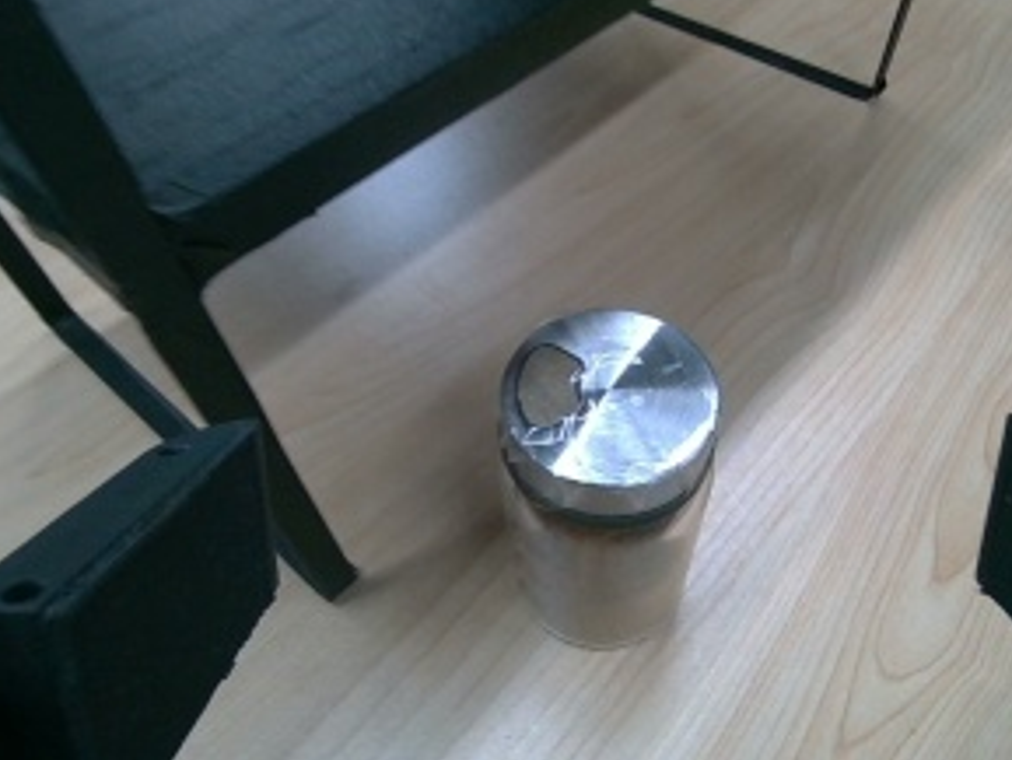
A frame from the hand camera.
How wide should I open the fingers to get around the jar? Measure in centimeters.
Answer: Approximately 6.8 centimetres.
please estimate depth for the jar
Measure in centimeters.
Answer: Approximately 22.8 centimetres.
